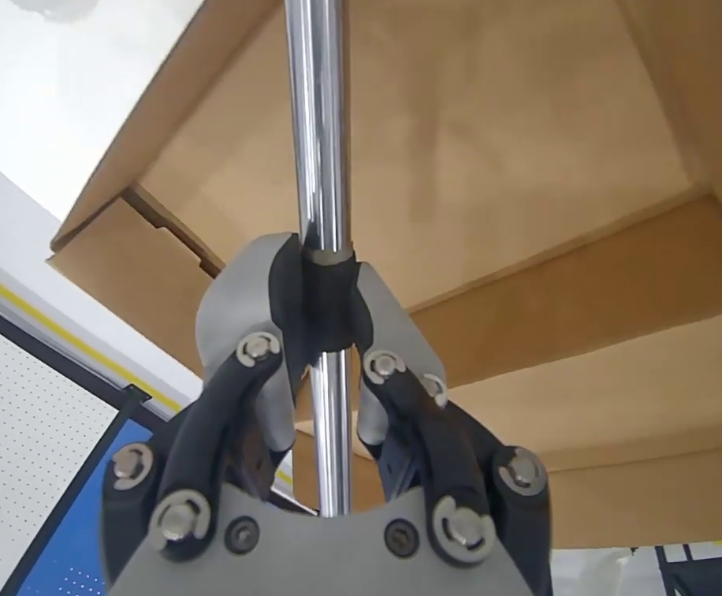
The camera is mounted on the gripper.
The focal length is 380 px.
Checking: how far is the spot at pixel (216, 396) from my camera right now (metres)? 0.079 meters
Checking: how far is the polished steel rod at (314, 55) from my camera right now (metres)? 0.094 meters
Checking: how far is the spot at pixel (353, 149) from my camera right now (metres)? 0.194 meters
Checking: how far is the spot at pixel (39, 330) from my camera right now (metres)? 1.407 meters
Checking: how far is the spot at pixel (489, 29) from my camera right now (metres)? 0.153 meters
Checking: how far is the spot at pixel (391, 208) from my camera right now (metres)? 0.216 meters
